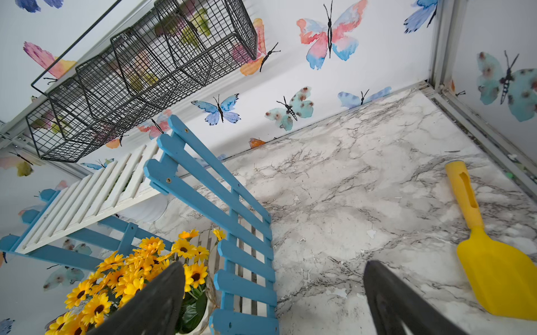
Question: Forward distance along the approach axis, fingertips to the yellow trowel at pixel (488, 275)? [cm]
Answer: ~9.0cm.

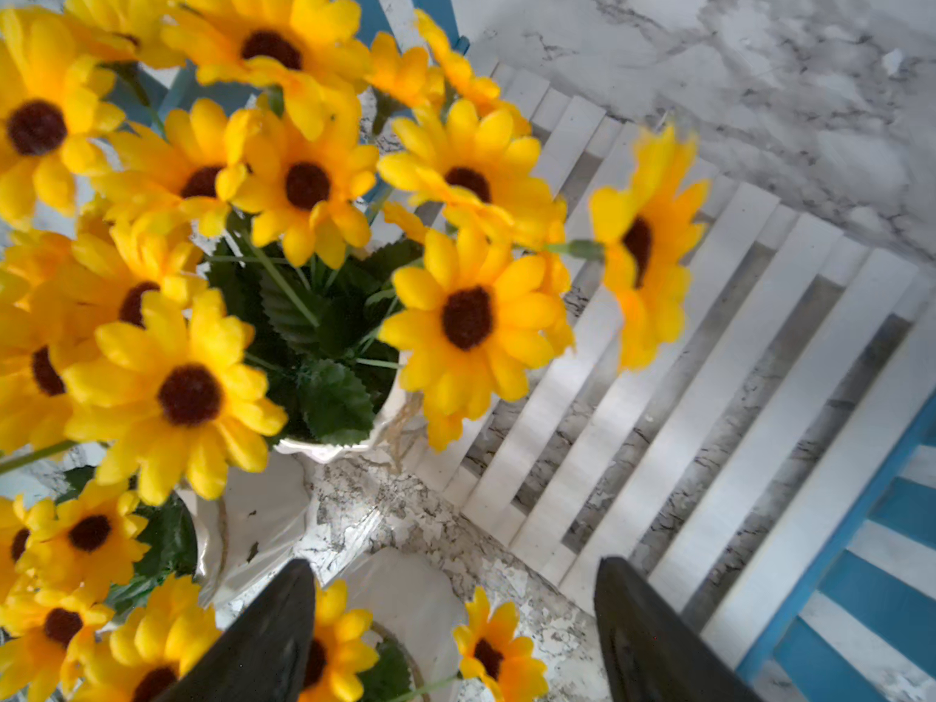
Question: Forward distance along the approach axis, fingertips to the lower-tier pot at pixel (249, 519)? [cm]
Answer: ~8.9cm.

